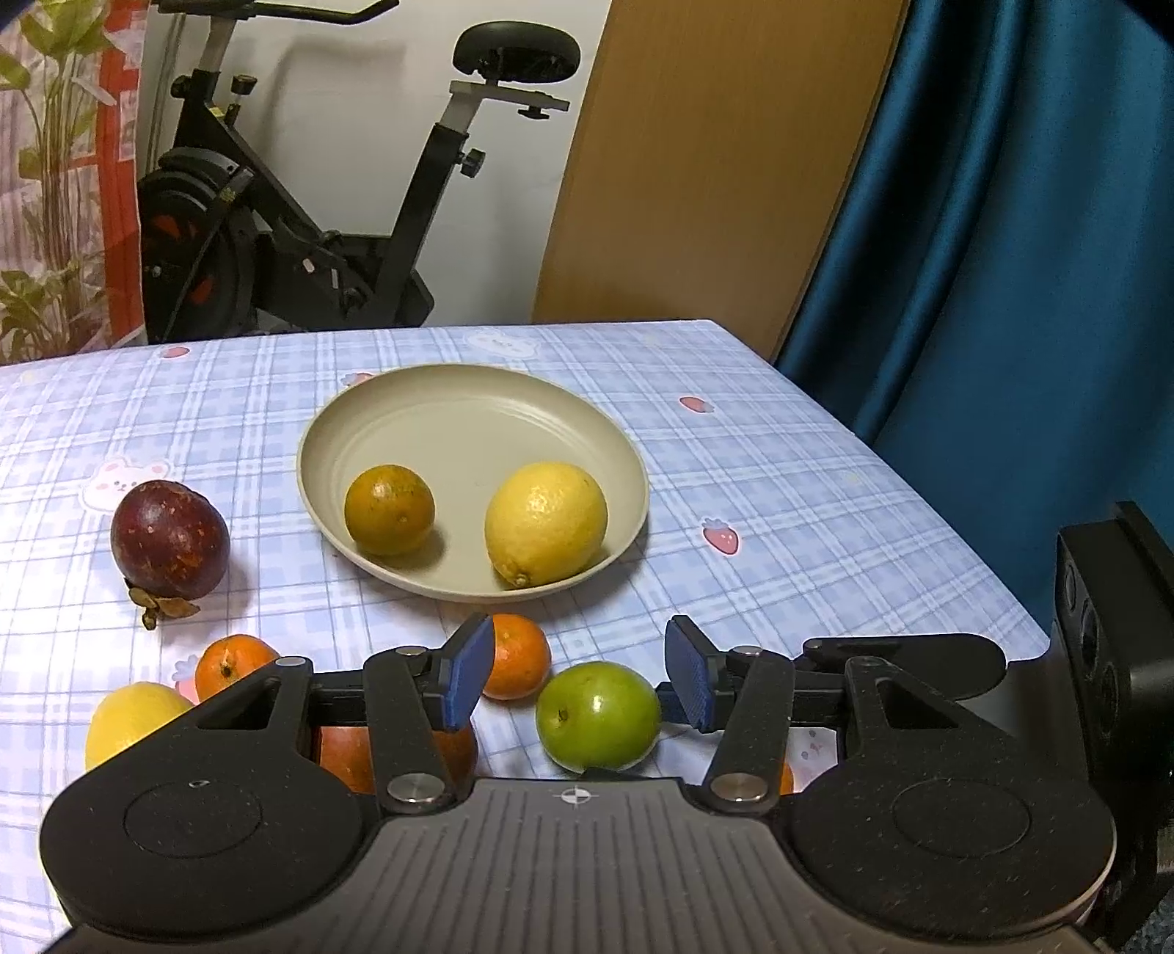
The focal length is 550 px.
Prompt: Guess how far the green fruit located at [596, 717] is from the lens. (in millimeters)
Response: About 183 millimeters.

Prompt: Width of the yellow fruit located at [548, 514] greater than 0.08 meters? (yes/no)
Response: No

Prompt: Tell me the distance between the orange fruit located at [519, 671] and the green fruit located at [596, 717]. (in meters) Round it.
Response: Straight line: 0.04 meters.

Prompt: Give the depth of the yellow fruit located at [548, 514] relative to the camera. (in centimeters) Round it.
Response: About 24 centimeters.

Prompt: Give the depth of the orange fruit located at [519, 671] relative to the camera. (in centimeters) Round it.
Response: 21 centimeters.

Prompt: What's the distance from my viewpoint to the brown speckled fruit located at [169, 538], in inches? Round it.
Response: 7 inches.

